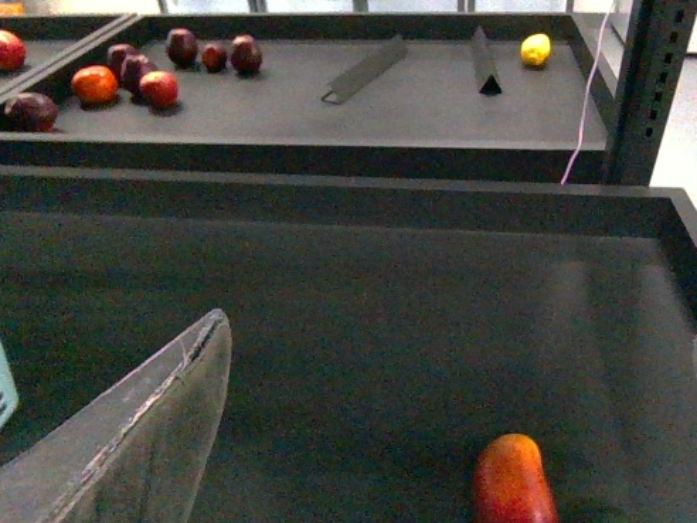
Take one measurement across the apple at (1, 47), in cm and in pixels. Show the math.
Actual size: about 9.9 cm
Edges: (1, 30), (1, 71)
Apparent size = 71 - 30 = 41 px
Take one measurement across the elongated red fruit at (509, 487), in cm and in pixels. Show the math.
Actual size: about 6.2 cm
Edges: (473, 487), (550, 487)
Apparent size = 550 - 473 = 77 px
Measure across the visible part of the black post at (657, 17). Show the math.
Actual size: about 7.1 cm
Edges: (632, 10), (692, 27)
Apparent size = sqrt((692 - 632)^2 + (27 - 10)^2) = 62 px
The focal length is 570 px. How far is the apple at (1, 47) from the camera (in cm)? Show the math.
Depth = focal length * actual size / apparent size = 570 * 9.9 / 41 = 137.6 cm
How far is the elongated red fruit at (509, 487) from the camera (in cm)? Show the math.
Depth = focal length * actual size / apparent size = 570 * 6.2 / 77 = 45.9 cm
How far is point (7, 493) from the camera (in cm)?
6.0
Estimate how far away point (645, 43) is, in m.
0.69
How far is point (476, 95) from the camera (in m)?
1.17
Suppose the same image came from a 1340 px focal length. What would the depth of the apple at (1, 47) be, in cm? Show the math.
Depth = focal length * actual size / apparent size = 1340 * 9.9 / 41 = 323.6 cm
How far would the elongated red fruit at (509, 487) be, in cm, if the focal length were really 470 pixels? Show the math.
Depth = focal length * actual size / apparent size = 470 * 6.2 / 77 = 37.8 cm
